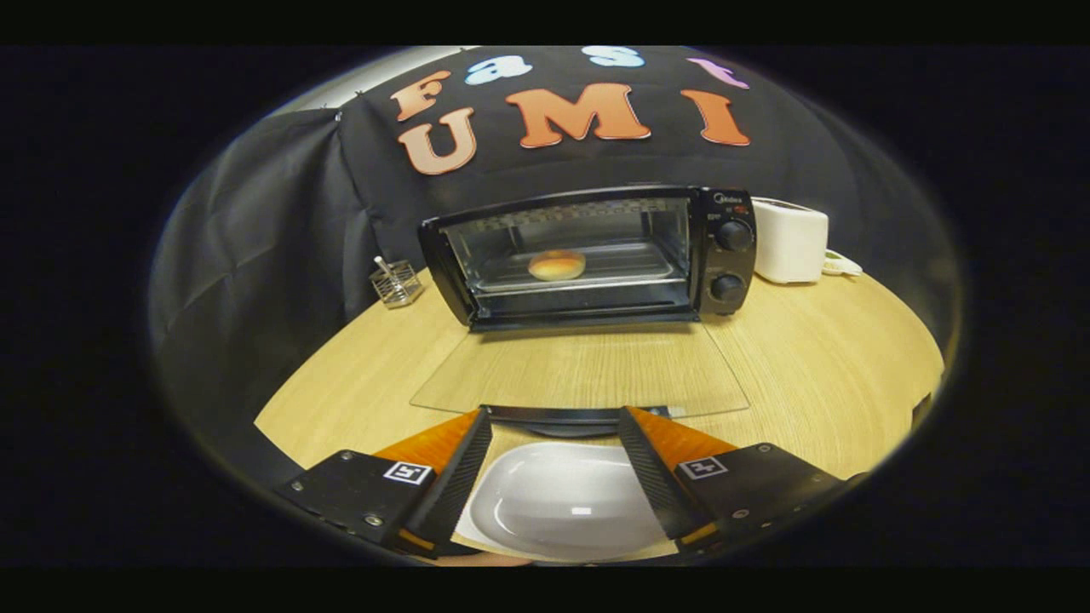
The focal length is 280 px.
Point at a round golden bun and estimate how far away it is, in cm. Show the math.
Position in the image: (557, 265)
Endpoints: (528, 267), (585, 263)
Span in pixels = √((585 - 528)² + (267 - 263)²) = 57 px
True span ≈ 7.3 cm
Depth = focal length × true span / span in pixels = 280 × 7.3 / 57 = 35.9 cm
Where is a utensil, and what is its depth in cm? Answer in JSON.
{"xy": [395, 282], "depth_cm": 60.6}
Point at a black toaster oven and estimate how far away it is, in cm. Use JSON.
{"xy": [720, 246], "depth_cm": 25.0}
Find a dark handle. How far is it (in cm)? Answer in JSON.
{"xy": [566, 417], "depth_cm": 19.8}
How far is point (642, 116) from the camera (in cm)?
52.9
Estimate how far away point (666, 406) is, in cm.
23.9
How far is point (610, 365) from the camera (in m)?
0.307
